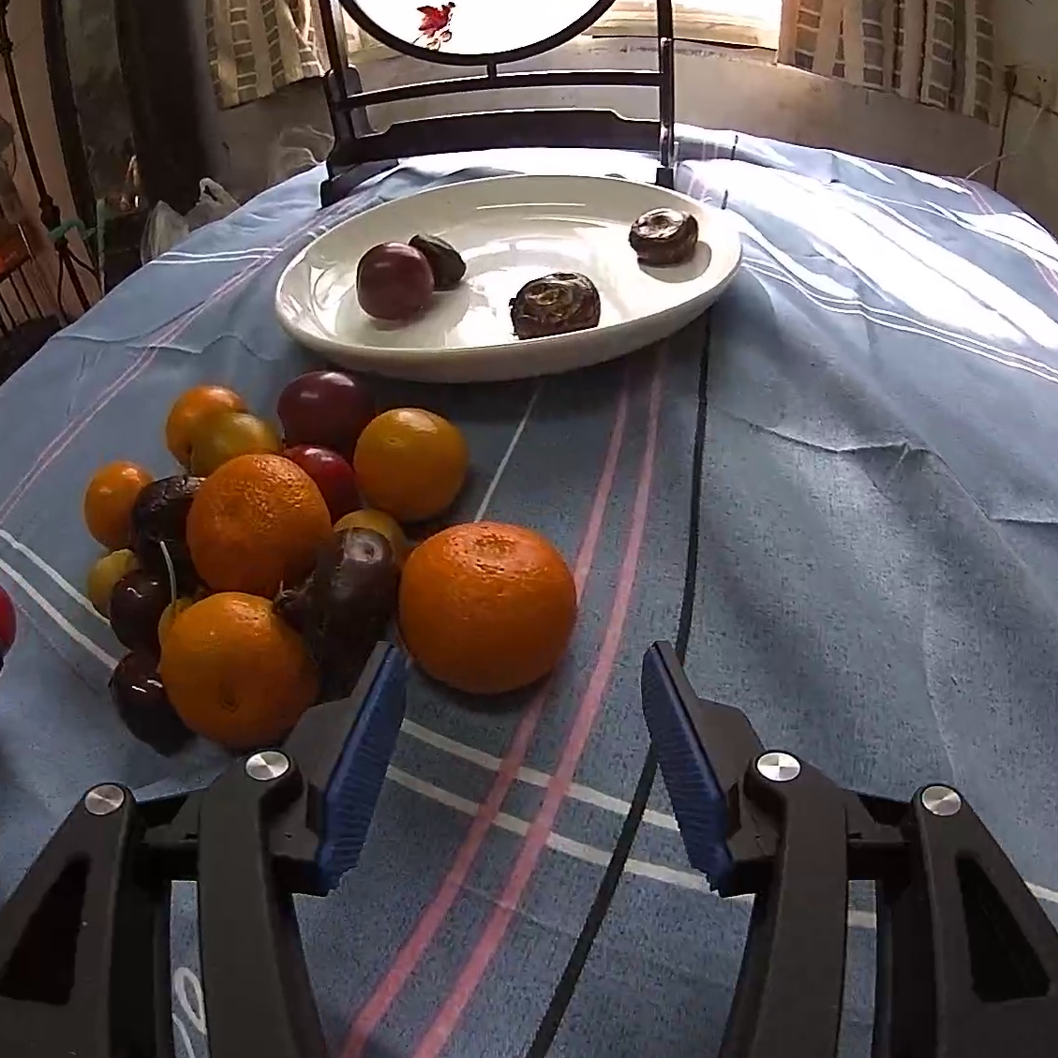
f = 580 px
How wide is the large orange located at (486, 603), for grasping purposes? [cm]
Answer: 4 cm
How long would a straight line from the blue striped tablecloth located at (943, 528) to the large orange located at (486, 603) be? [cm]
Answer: 16 cm
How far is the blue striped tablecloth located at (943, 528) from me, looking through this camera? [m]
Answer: 0.16 m
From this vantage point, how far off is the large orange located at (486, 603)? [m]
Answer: 0.13 m
